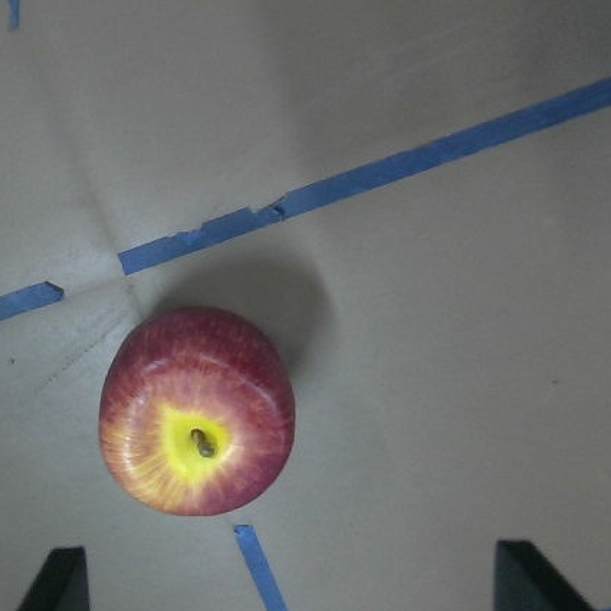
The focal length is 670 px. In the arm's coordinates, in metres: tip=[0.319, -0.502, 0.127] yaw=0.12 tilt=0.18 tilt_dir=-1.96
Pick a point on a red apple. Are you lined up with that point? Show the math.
Red apple: at (197, 403)
Spot straight below the gripper: (290, 422)
Offset right in the picture ≈ -0.031 m
Offset up in the picture ≈ 0.010 m
Picture right, in the arm's axes = (cos(yaw), sin(yaw)) = (cos(0.12), sin(0.12)) = (0.993, 0.120)
Picture up, in the arm's axes = (-sin(yaw), cos(yaw)) = (-0.120, 0.993)
Move = offset right × picture right + offset up × picture up = -0.031 × (0.993, 0.120) + 0.010 × (-0.120, 0.993) = (-0.032, 0.006) m
Goal = tip + move = (0.319, -0.502) + (-0.032, 0.006) = (0.287, -0.496) m
Distance to move = √((-0.032)² + 0.006²) = 0.033 m
Lined up (within 0.02 m)? 0.033 ≥ 0.02, so no
